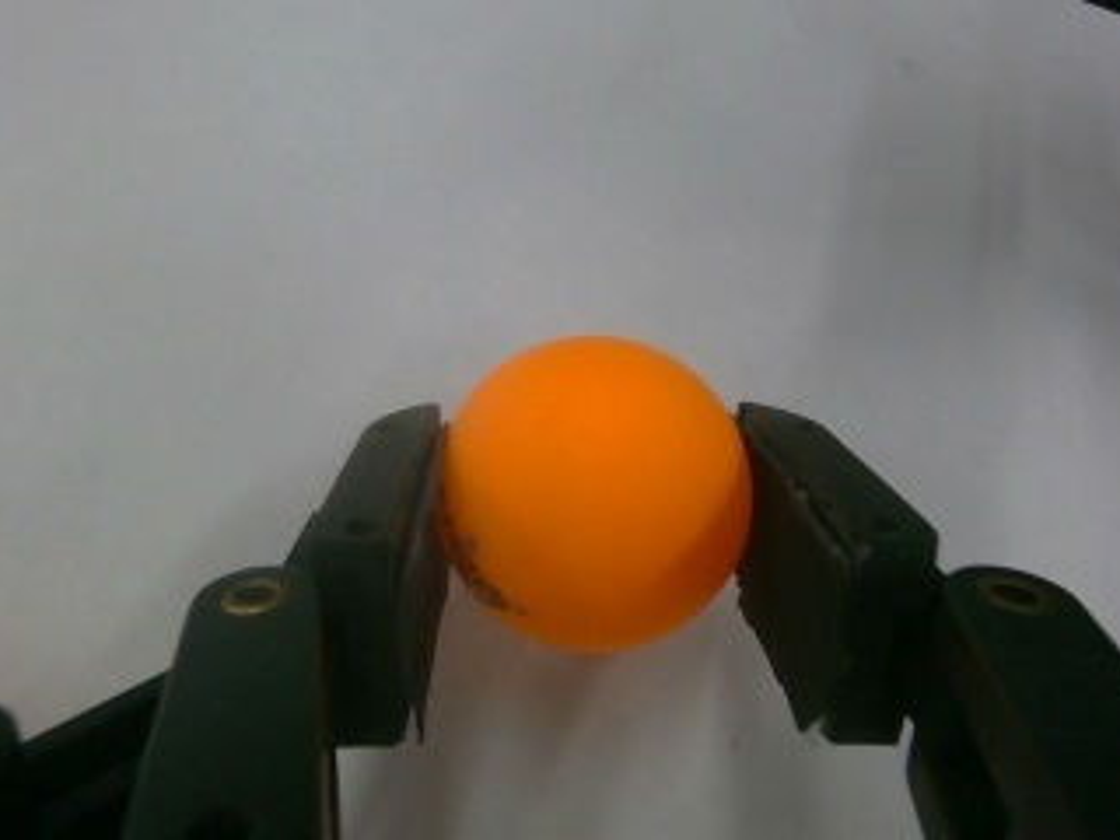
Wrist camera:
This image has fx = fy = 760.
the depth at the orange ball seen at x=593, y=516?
About 0.071 m.
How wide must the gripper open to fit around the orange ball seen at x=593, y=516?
Looks like 0.033 m.
